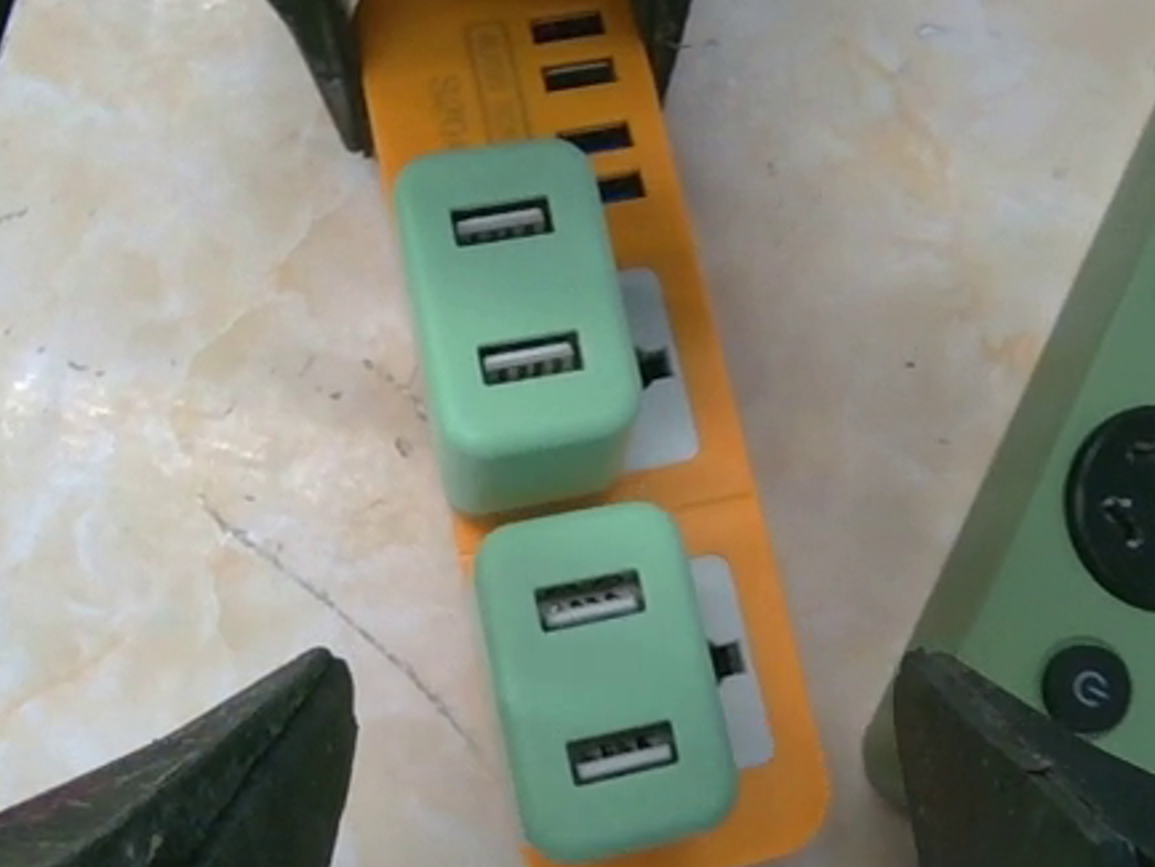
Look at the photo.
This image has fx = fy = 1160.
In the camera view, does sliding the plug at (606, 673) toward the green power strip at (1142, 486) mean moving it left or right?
Right
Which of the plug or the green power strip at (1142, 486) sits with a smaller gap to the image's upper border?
The green power strip
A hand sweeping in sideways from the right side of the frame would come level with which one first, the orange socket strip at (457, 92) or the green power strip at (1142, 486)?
The green power strip
